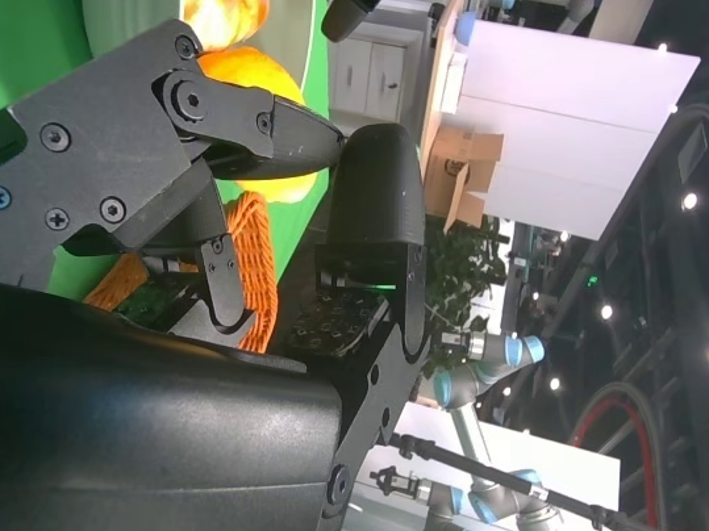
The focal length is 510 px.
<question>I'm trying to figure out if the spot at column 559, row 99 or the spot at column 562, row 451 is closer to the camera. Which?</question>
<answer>The spot at column 562, row 451</answer>
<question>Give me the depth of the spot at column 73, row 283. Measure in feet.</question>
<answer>1 foot</answer>
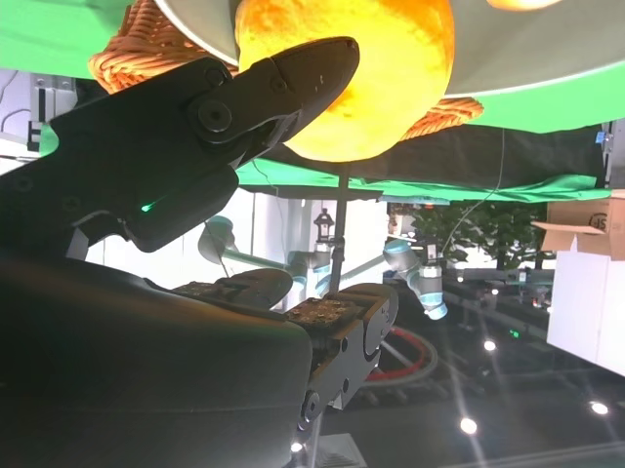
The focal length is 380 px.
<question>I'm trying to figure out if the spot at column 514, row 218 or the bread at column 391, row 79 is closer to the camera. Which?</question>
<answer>The bread at column 391, row 79</answer>
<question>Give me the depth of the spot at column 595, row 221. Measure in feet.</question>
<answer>6 feet</answer>
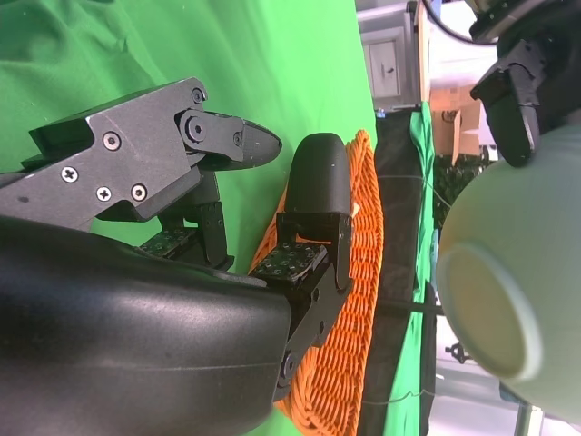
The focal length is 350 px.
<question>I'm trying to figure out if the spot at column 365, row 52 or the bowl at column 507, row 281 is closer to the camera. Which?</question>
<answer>The bowl at column 507, row 281</answer>
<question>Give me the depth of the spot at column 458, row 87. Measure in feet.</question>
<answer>7 feet</answer>
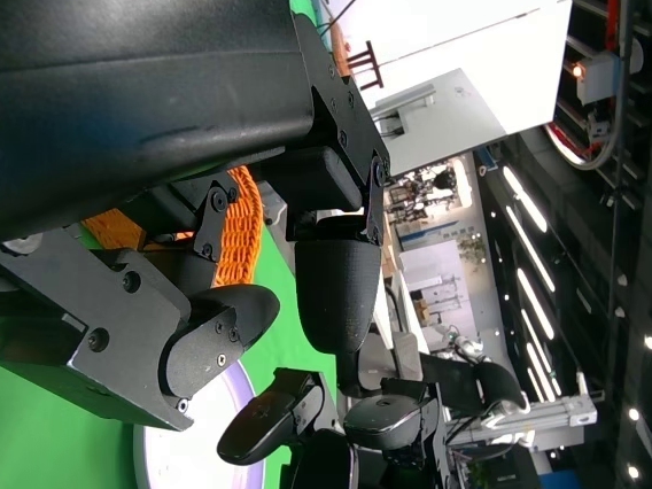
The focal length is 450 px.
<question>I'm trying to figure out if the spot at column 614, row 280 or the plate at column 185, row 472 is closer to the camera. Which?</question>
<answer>The plate at column 185, row 472</answer>
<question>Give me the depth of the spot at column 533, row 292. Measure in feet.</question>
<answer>19 feet</answer>
